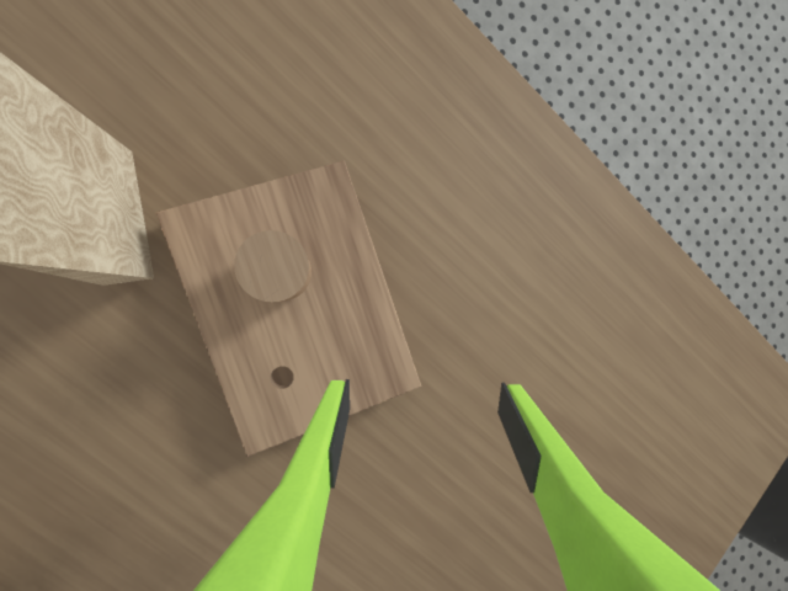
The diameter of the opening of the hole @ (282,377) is 1.0 cm.
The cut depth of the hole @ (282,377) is 0.6 cm.
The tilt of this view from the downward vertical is 11 degrees.
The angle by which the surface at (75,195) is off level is 90 degrees.
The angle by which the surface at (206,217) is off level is 0 degrees.
